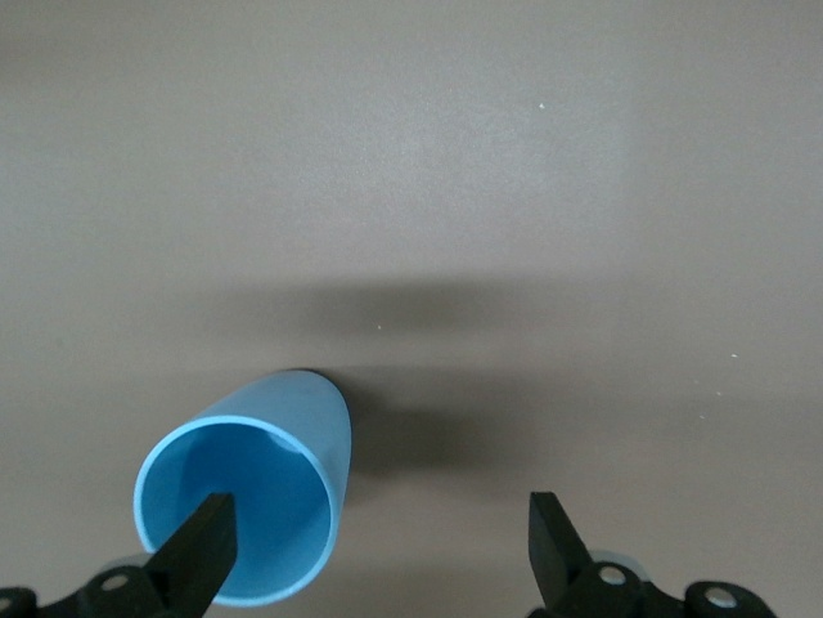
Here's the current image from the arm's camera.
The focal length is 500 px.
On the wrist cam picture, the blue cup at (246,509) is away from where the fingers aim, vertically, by 37 millimetres down.
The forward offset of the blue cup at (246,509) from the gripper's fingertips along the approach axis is 70 millimetres.
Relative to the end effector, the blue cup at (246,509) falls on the left.
